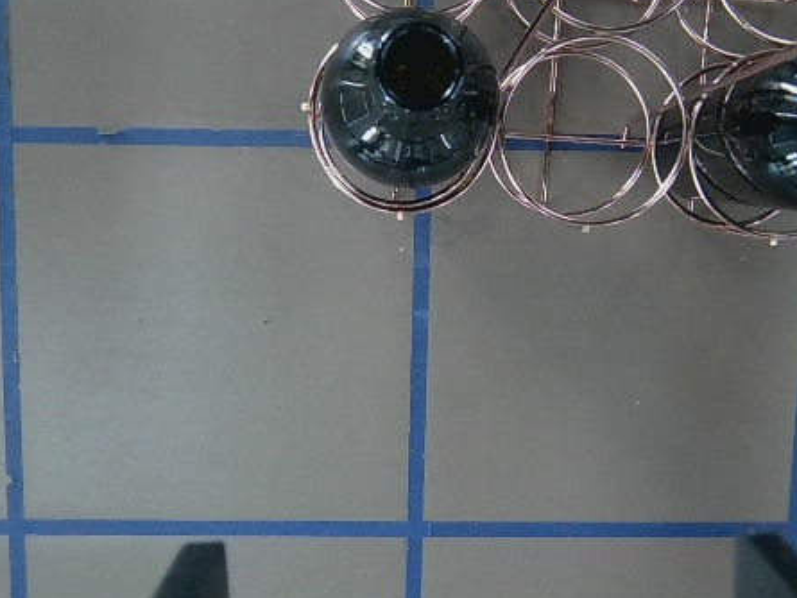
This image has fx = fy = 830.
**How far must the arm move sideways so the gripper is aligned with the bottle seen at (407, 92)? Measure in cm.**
Left 1.4 centimetres

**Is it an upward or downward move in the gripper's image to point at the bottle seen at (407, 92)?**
Up

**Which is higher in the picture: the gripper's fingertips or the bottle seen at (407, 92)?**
The bottle seen at (407, 92)

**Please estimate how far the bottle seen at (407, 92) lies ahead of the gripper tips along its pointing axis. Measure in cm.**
8.1 centimetres

